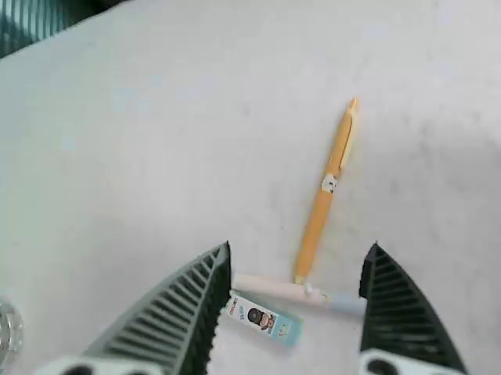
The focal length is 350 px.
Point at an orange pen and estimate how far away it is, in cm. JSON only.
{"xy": [343, 140], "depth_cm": 25.9}
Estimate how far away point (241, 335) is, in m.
0.262
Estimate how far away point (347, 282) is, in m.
0.247
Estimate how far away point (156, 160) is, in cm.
31.4
